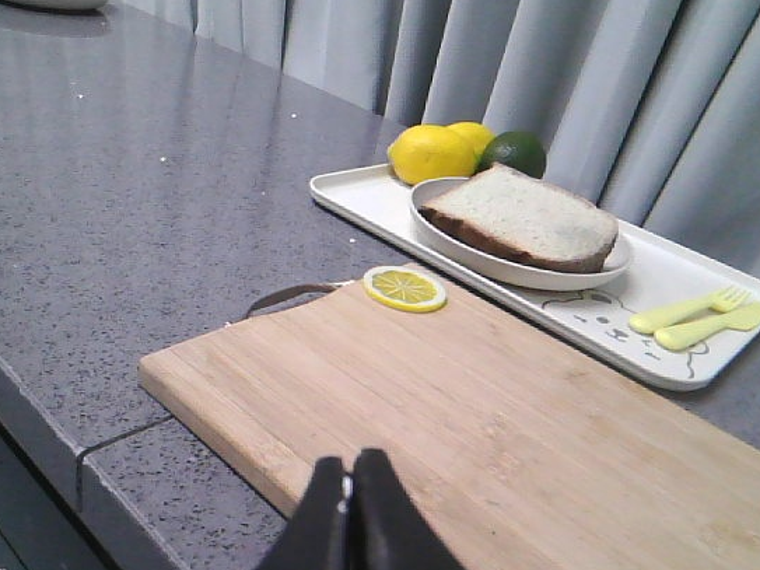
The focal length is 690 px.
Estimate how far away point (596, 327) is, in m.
0.52
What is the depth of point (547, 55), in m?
0.79
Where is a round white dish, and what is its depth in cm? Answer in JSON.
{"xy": [497, 269], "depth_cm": 52.7}
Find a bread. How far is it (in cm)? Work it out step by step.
Pixel: (510, 214)
Endpoints: (449, 191), (608, 253)
Apparent size = √((608 − 449)² + (253 − 191)²) = 171 px
Actual size ≈ 13.9 cm
Distance = focal length × actual size ÷ apparent size = 690 × 13.9 ÷ 171 = 56.1 cm
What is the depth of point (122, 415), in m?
0.34
